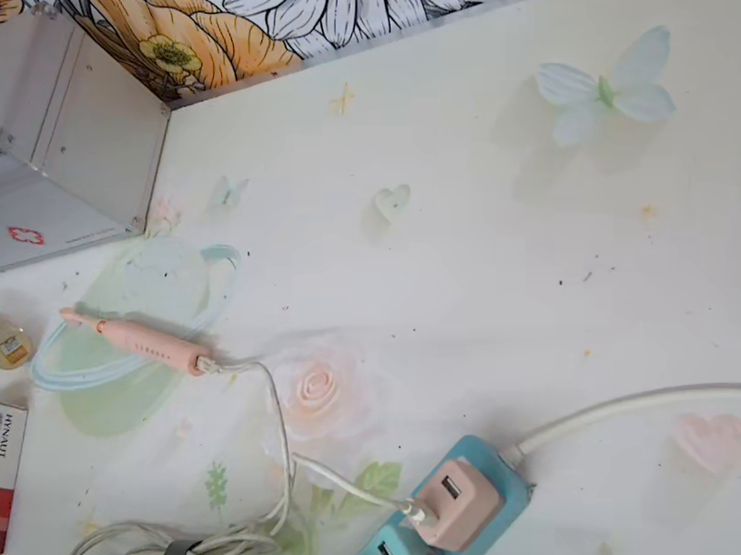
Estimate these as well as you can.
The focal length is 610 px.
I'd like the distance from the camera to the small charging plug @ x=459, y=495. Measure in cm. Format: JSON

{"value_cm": 32.6}

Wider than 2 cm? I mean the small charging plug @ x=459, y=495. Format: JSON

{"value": true}

